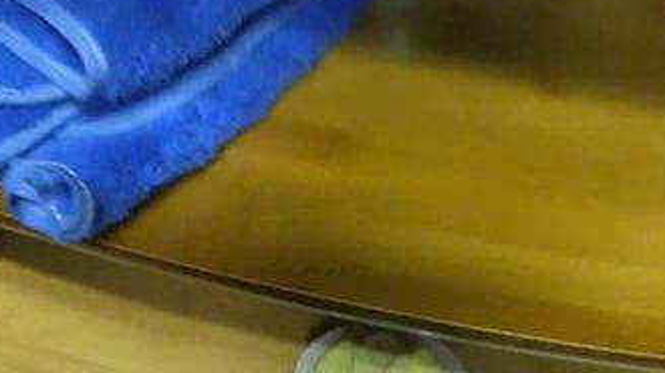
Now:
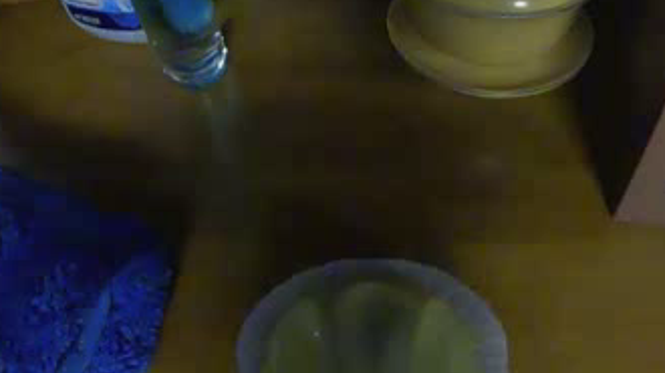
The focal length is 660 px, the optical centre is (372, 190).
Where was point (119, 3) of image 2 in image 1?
out of view
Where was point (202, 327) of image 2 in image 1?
[395, 27]
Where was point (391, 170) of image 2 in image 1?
out of view
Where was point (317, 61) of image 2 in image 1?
out of view
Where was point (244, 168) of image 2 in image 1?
out of view
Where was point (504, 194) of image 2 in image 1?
out of view
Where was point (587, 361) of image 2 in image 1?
out of view
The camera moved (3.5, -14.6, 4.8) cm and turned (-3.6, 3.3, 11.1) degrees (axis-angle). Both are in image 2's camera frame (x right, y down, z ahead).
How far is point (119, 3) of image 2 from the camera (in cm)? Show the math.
In image 1: out of view, so can't triangulate
Depth by eye ~ 27.8 cm
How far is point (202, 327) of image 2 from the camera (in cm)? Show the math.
In image 1: (395, 27)
Lens distortion: too large to triangulate
Depth by eye ~ 21.3 cm
